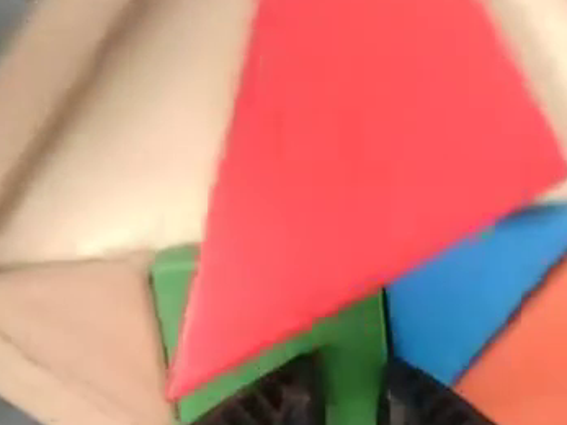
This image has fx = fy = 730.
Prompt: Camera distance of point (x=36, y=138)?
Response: 12cm

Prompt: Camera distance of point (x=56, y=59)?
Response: 12cm

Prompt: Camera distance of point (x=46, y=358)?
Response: 13cm

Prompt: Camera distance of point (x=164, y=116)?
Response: 12cm

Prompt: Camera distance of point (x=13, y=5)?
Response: 12cm

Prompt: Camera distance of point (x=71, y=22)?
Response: 12cm

